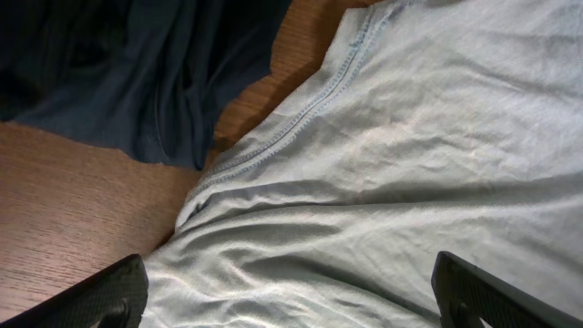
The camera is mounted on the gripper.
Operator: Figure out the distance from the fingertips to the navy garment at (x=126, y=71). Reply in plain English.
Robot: Around 0.12 metres, I'd say.
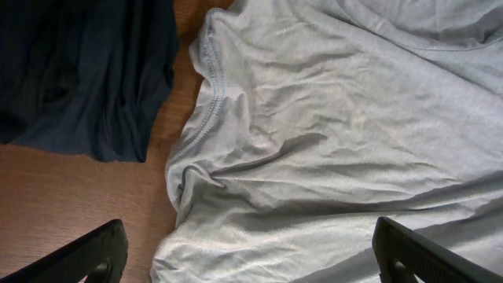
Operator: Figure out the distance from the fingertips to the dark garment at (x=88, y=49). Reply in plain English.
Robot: Around 0.17 metres, I'd say.
